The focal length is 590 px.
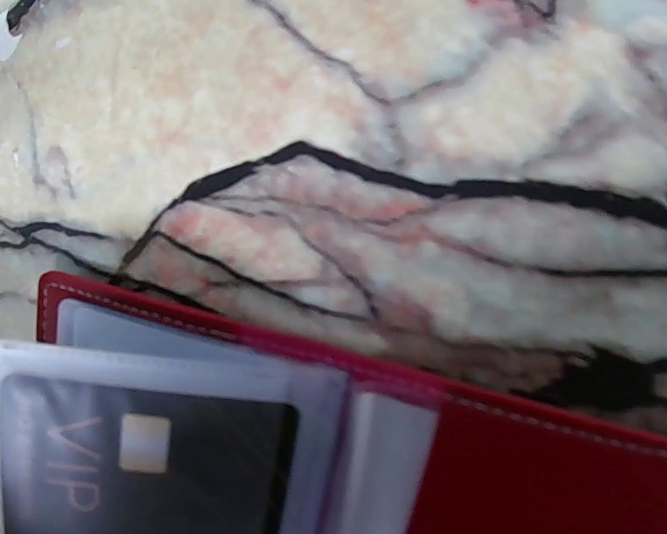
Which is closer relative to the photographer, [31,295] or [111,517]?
[111,517]

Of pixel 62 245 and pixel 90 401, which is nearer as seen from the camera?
pixel 90 401

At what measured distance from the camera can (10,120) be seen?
0.484ft

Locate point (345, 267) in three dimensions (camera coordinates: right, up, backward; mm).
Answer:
(2, 0, -108)

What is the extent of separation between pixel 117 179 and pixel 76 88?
0.100ft

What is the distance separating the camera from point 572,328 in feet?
0.302

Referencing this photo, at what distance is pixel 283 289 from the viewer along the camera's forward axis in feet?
0.373

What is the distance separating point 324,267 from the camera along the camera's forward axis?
0.361 ft

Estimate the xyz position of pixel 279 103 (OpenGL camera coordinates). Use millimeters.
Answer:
(-10, 32, -112)

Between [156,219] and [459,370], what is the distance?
0.237 feet

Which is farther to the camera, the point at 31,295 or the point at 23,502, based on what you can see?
the point at 31,295

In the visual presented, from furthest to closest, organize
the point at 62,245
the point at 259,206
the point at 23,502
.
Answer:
the point at 62,245 → the point at 259,206 → the point at 23,502

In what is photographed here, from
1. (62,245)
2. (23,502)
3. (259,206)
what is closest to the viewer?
(23,502)

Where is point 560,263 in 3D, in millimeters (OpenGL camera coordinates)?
(38, 1, -93)

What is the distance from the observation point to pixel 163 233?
0.125 m

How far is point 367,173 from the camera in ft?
0.348

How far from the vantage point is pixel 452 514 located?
0.095m

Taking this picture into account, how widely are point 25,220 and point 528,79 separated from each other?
5.14 inches

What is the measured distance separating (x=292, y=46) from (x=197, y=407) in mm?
71

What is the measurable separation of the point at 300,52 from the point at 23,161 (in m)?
0.088

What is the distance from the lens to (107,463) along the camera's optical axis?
0.093 meters

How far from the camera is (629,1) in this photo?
8.4 centimetres

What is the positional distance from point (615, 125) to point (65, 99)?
0.129 metres
